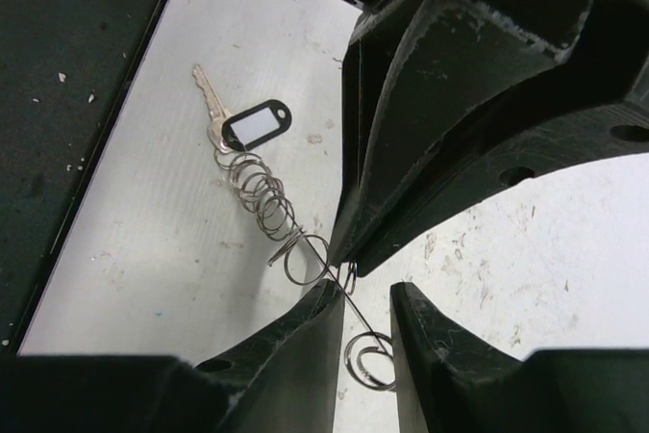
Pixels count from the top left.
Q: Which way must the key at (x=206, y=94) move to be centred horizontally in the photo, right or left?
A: right
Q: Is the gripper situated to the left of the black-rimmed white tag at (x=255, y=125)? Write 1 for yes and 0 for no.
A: 0
